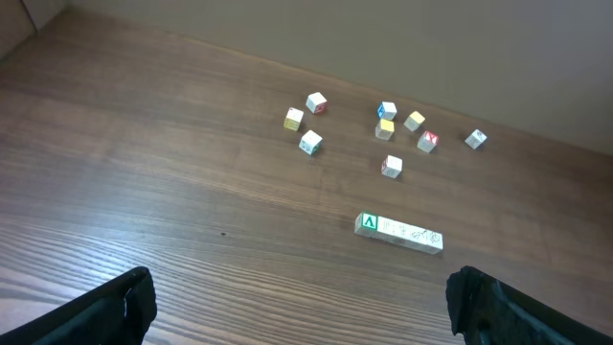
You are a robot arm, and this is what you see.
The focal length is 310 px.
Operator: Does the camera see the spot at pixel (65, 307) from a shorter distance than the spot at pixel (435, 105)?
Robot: yes
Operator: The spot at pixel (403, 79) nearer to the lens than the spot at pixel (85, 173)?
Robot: no
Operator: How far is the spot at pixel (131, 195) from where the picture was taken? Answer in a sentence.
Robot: The camera is 48.9 centimetres from the spot at pixel (131, 195).
